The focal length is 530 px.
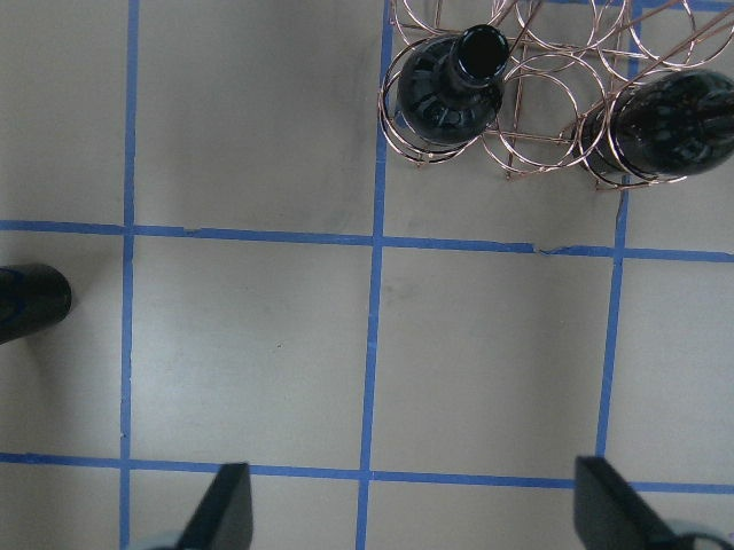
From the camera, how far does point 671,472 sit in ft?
1.775

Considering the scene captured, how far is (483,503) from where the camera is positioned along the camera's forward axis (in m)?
0.544

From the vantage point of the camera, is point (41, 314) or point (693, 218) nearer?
point (41, 314)

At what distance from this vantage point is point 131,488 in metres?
0.542

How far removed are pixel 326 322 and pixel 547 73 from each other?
1.059ft

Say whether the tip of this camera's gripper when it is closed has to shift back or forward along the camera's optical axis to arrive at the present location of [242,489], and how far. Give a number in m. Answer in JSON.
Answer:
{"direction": "back", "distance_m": 0.024}

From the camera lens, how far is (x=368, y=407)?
535 millimetres

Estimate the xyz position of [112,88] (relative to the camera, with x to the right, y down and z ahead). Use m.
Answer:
(-0.251, -0.176, 0.508)

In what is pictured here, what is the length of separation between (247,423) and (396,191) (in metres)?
0.277

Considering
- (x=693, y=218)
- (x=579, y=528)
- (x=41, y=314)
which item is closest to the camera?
(x=579, y=528)

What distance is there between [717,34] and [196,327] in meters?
0.581

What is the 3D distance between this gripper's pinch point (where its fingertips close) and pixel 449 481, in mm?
418

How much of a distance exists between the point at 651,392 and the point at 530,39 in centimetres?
36.9

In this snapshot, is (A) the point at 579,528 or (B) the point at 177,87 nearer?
(A) the point at 579,528

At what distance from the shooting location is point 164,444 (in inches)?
21.19

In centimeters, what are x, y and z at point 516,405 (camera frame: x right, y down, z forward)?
(14.4, 13.5, 53.5)

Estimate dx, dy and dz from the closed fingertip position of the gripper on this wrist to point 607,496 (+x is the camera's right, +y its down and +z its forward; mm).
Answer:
(44, -7, -35)

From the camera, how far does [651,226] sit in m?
0.520

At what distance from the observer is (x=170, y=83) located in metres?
0.508

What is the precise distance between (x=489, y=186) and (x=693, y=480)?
0.369 metres

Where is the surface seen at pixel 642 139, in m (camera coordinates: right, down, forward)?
(0.189, -0.093, 0.372)

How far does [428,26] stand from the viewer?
19.72 inches

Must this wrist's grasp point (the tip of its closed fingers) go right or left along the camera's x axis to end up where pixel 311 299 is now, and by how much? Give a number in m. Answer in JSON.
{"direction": "left", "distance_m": 0.073}

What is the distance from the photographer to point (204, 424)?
537mm

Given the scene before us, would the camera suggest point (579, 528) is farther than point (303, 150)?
No

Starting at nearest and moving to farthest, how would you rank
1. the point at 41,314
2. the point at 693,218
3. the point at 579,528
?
the point at 579,528 → the point at 41,314 → the point at 693,218

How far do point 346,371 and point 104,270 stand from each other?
10.22 inches
